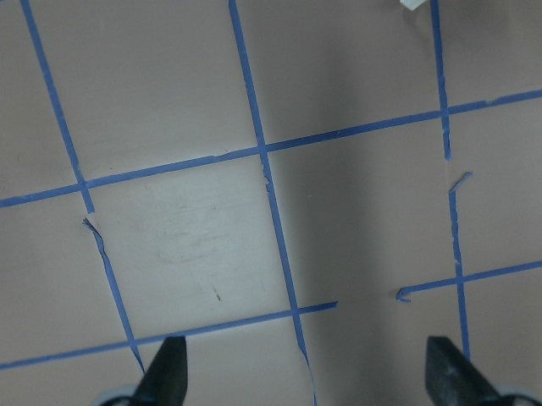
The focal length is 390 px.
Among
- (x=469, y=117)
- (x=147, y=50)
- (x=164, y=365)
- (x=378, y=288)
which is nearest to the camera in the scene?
(x=164, y=365)

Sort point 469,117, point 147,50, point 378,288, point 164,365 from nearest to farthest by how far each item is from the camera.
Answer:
point 164,365 < point 147,50 < point 469,117 < point 378,288

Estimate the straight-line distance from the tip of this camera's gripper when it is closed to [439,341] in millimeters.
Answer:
52

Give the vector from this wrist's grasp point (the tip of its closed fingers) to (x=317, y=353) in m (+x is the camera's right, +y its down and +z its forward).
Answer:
(0.053, 0.163, 0.423)

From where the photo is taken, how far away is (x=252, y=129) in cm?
50.3

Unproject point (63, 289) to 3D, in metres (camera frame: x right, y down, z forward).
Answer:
(-0.292, 0.119, 0.547)

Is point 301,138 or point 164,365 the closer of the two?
point 164,365

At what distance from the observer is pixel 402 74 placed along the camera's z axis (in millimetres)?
492

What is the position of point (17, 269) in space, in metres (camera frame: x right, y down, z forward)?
(-0.352, 0.089, 0.538)

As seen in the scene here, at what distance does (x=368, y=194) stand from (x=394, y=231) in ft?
0.211

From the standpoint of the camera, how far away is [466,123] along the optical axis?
1.669ft

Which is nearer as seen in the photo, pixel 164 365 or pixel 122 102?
pixel 164 365

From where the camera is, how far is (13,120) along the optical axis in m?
0.491

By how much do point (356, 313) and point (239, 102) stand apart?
0.338 meters

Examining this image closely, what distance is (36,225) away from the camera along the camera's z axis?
1.720 ft

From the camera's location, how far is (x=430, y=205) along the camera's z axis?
1.751 feet

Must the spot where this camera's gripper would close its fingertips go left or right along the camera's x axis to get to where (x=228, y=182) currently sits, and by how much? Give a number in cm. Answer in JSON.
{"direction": "left", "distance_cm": 7.2}

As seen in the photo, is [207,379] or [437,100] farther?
[207,379]

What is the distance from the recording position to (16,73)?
0.478 metres

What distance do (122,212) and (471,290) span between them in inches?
19.74

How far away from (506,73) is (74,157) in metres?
0.562

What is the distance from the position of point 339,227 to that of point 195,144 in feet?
0.729

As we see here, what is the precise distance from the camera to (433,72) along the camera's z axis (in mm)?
492

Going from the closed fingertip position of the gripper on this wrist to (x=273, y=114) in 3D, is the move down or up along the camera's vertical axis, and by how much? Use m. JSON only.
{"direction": "up", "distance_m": 0.172}

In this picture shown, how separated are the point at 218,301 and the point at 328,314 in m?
0.160

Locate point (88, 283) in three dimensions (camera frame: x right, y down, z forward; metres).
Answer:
(-0.257, 0.110, 0.546)

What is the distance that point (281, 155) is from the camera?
0.512m
